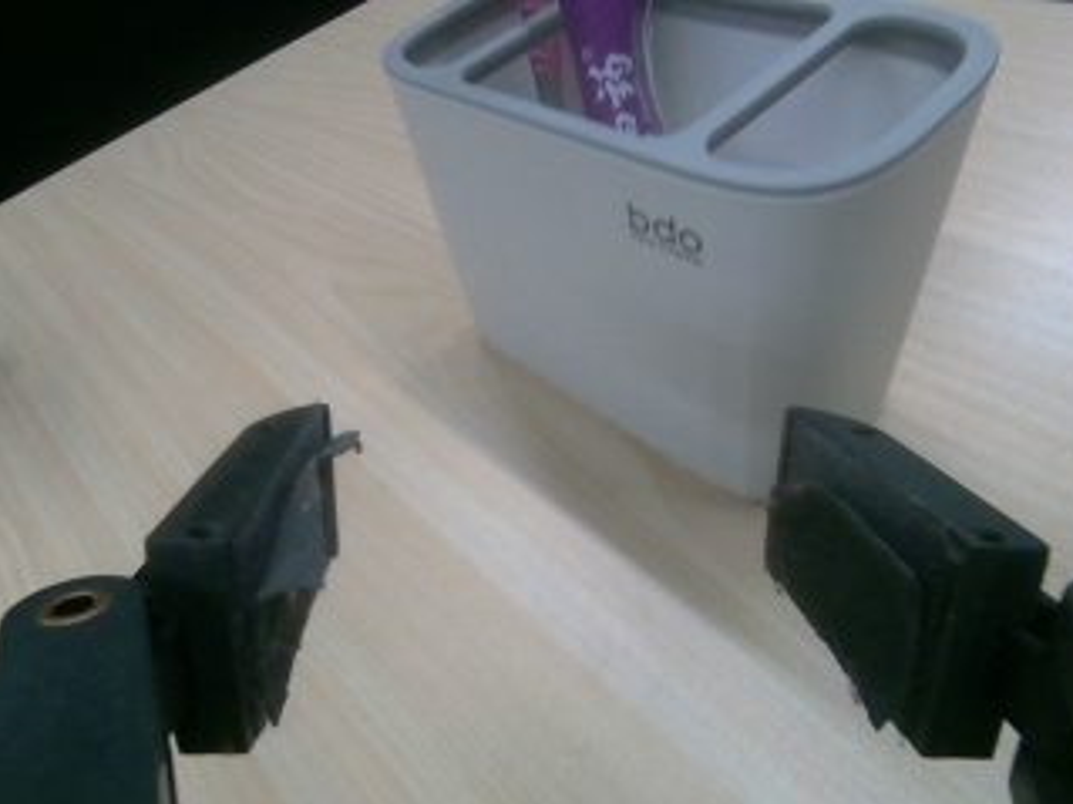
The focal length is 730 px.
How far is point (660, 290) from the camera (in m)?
0.174
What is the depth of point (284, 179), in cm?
41.0
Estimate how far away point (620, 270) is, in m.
0.181
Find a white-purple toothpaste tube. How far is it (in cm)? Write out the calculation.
Pixel: (613, 58)
Edges: (577, 71), (647, 63)
Size in pixels = sqrt((647 - 577)**2 + (71 - 63)**2) = 70 px
Physical size ~ 1.9 cm
Distance = focal length * physical size / size in pixels = 730 * 1.9 / 70 = 19.8 cm
